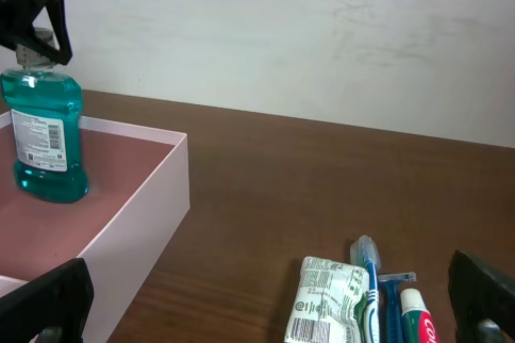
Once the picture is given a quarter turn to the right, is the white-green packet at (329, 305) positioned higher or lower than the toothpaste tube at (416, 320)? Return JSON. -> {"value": "higher"}
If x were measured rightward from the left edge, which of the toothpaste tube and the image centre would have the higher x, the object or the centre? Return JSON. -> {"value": "the object"}
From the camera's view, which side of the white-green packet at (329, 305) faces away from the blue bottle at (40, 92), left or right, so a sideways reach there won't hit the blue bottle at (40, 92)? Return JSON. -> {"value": "right"}
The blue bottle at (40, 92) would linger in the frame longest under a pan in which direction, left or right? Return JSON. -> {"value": "left"}
